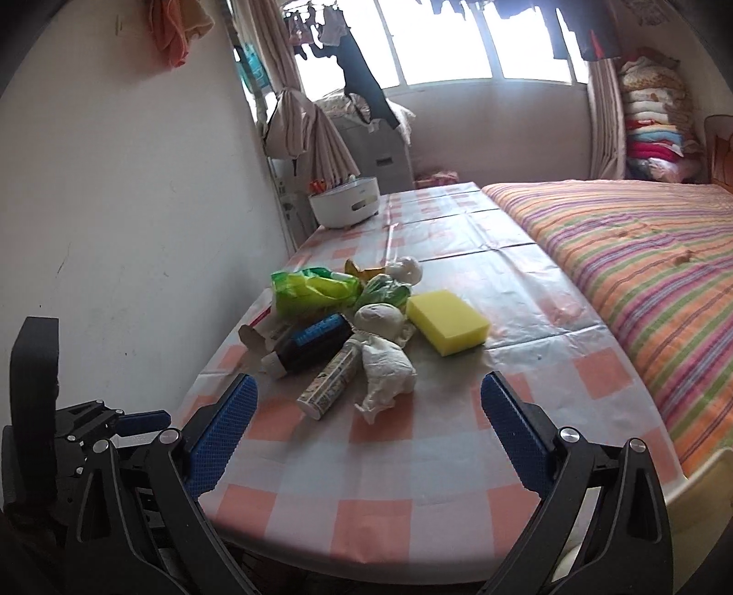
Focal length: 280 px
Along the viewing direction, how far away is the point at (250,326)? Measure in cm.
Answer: Around 34.2 cm.
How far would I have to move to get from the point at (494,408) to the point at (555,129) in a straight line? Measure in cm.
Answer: Around 252.4 cm.
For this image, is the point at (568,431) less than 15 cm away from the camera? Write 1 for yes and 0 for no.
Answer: 1
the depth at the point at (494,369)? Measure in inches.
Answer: Around 10.0 in.
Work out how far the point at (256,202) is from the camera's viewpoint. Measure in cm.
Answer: Around 88.7 cm.
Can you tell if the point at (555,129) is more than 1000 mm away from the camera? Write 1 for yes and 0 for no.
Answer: 1
